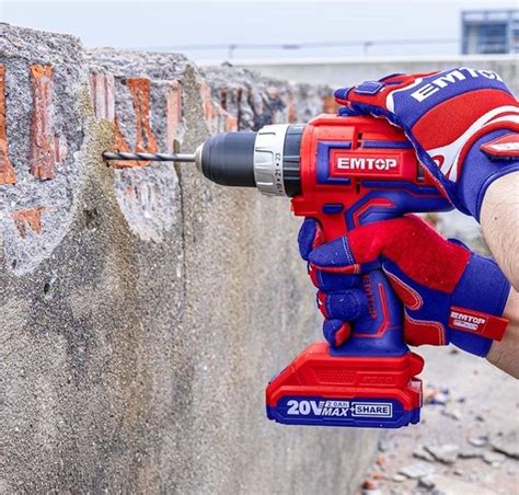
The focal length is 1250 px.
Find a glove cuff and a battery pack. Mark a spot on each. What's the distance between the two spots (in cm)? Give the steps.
Glove cuff: at (479, 307), depth ≈ 84.3 cm
Battery pack: at (346, 390), depth ≈ 84.9 cm
Offset across the image ≈ 10.6 cm
Depth offset = 84.9 − 84.3 = 0.6 cm
Total distance = √(offset across the image² + depth offset²) = √(10.6² + 0.6²) = 10.6 cm
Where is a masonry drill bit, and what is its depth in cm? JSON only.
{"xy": [150, 157], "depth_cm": 83.8}
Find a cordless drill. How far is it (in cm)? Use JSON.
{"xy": [342, 203], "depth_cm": 80.2}
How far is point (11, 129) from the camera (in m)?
0.737
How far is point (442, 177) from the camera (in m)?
0.736
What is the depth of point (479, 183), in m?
0.700
